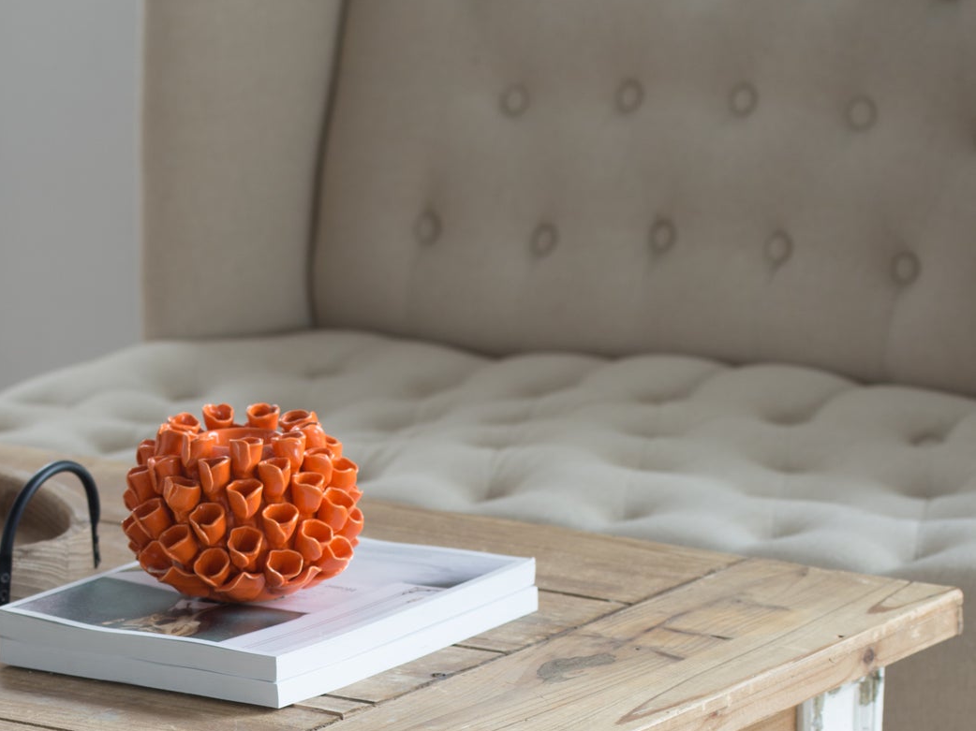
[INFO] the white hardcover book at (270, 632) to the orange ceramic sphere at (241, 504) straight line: 0.08 m
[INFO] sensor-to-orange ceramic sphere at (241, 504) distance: 2.26 m
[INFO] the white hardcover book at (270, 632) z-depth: 2.27 m
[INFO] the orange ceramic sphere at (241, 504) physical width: 0.14 m
